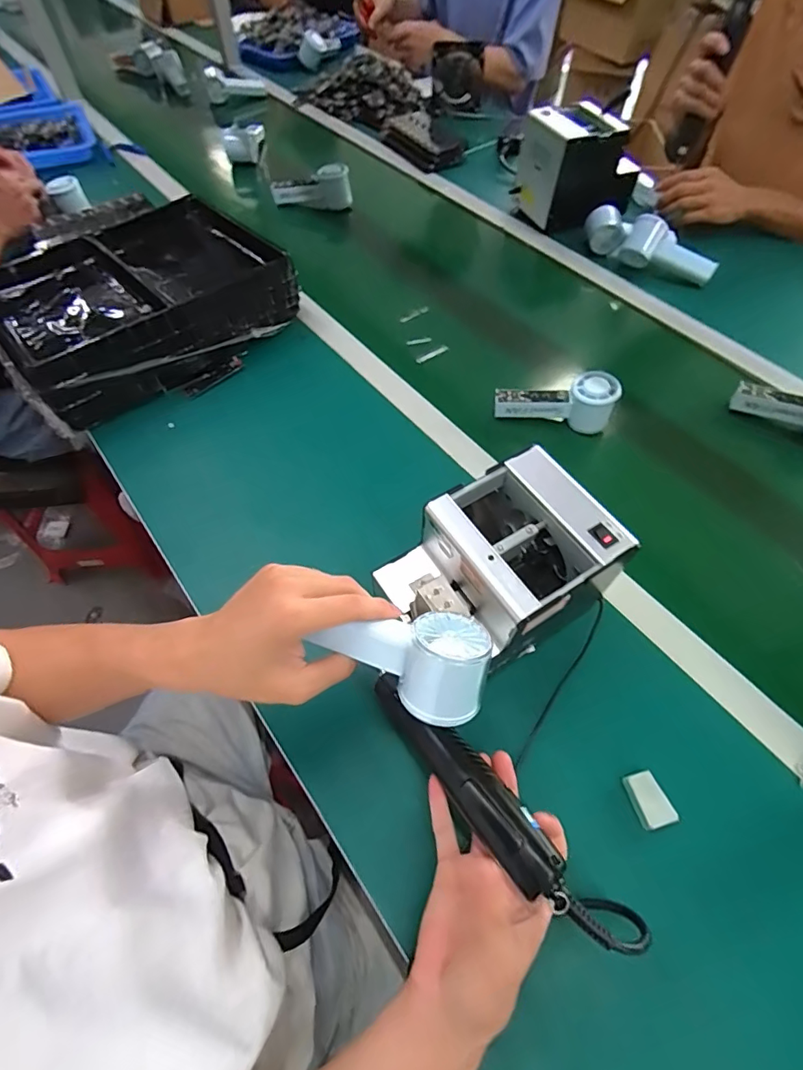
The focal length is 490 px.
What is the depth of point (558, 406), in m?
0.607
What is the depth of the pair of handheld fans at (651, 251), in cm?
81.7
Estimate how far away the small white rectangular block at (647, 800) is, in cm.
40.7
